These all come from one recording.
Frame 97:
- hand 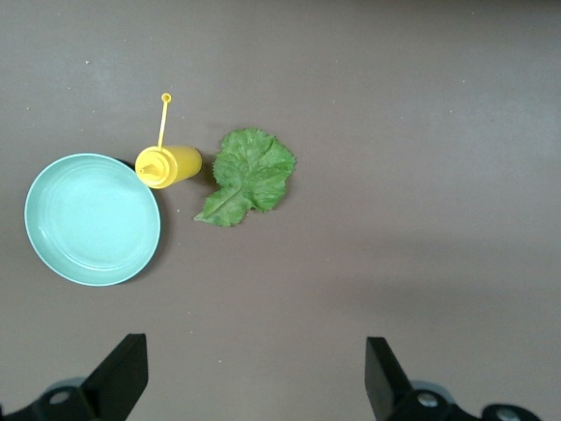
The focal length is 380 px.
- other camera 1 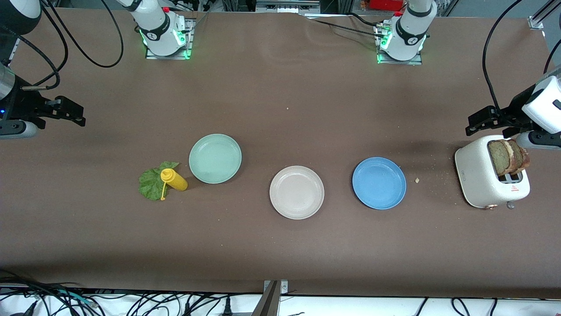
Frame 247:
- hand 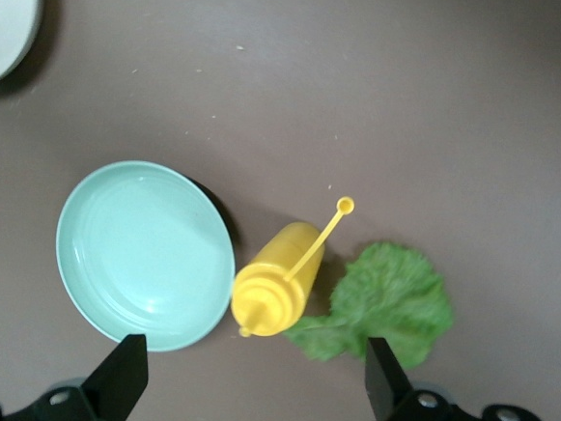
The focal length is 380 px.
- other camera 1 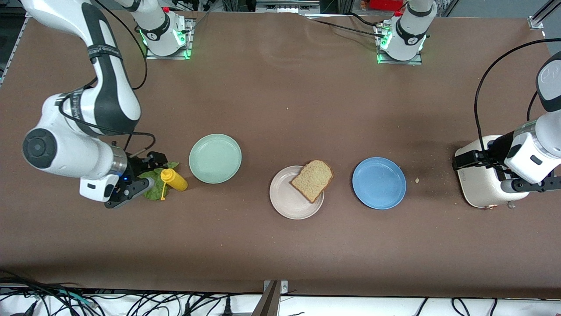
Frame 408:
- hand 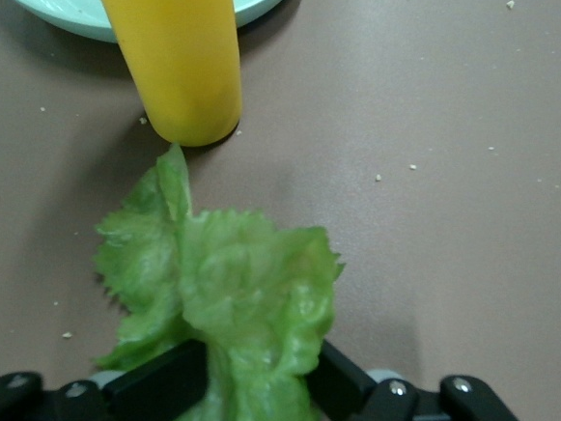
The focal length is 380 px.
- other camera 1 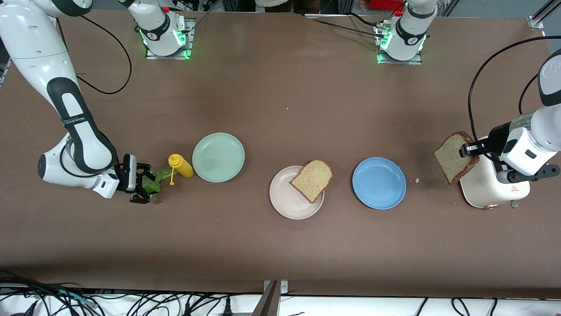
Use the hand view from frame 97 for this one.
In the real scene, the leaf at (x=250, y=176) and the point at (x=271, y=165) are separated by 35 millimeters, point to point.
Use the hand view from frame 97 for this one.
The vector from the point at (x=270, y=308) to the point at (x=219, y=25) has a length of 426 millimeters.
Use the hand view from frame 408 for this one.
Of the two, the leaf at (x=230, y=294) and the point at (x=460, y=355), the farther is the point at (x=460, y=355).
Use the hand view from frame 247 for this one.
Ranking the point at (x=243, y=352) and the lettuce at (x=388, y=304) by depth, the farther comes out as the point at (x=243, y=352).
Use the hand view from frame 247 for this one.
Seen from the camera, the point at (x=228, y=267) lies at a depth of 366 millimeters.
